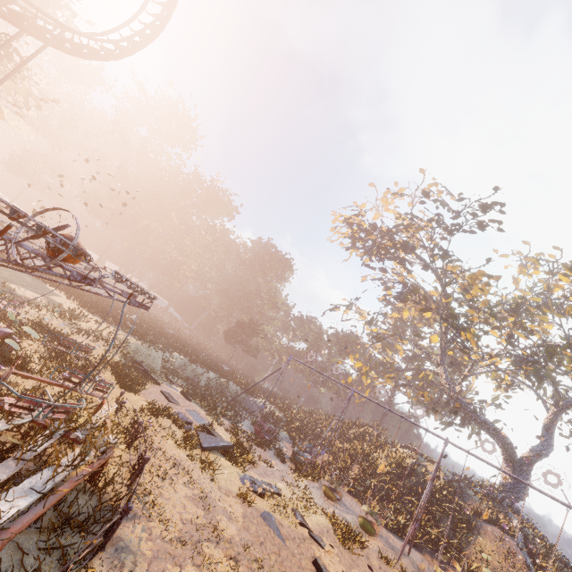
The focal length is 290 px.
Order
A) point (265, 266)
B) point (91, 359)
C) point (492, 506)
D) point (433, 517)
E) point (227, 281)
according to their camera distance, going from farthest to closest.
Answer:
point (265, 266) > point (227, 281) > point (492, 506) > point (433, 517) > point (91, 359)

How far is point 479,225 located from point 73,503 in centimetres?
2638

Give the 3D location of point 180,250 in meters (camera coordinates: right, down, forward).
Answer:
(-24.95, -8.32, 67.38)

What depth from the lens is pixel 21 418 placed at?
541cm

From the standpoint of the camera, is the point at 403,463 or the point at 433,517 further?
the point at 403,463

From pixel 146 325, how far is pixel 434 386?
44.6m

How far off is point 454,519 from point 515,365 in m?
14.1

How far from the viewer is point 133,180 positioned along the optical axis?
58.3 m

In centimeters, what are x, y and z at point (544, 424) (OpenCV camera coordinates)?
(2379, 1270, 2630)

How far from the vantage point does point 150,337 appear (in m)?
25.6

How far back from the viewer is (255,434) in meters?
20.0

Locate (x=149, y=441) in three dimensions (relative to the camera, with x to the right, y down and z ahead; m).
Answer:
(-4.35, 4.98, 9.13)

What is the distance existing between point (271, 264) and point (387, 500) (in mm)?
48755

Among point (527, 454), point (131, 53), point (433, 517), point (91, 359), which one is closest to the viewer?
point (91, 359)

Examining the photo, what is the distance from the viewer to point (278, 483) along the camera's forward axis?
45.8 ft

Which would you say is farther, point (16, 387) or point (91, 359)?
point (91, 359)

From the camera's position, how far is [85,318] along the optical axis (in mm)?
18453

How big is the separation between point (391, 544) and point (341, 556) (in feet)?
25.2

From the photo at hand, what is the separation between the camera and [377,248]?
2777 centimetres

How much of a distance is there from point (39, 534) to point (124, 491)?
7.89 ft

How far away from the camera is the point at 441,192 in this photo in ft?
81.2

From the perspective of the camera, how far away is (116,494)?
19.1ft

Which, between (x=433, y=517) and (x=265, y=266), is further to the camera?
(x=265, y=266)
